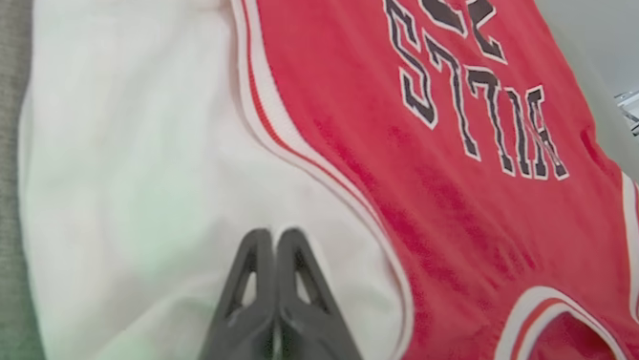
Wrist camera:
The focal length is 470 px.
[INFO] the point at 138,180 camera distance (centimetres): 11.3
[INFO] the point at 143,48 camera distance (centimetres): 12.1
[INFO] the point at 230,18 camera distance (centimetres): 14.7
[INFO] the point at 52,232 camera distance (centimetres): 9.5
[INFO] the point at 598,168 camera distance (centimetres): 34.5
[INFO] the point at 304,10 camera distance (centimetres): 17.4
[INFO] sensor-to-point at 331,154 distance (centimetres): 15.6
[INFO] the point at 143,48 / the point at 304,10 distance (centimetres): 7.3
